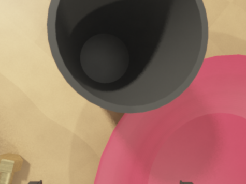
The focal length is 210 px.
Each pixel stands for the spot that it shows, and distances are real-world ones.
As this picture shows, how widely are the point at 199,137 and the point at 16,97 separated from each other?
161 millimetres

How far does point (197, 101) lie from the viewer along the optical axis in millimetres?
182

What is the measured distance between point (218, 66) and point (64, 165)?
0.15m

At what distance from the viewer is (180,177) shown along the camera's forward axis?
187mm

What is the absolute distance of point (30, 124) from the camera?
0.16m

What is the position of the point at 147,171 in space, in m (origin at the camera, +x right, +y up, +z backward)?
(0.021, -0.069, -0.179)

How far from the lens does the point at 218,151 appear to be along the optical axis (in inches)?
7.64

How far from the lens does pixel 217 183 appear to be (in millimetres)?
195

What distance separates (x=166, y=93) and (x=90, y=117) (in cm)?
9.6

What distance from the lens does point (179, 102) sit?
175mm

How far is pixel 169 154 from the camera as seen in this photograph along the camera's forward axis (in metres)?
0.18

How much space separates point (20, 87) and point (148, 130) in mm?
107

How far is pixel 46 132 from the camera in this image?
0.17 meters

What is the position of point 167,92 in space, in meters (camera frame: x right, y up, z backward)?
(0.019, 0.000, -0.090)

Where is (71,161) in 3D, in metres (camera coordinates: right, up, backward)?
(-0.043, -0.058, -0.170)

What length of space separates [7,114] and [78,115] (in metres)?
0.06

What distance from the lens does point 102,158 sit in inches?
5.93
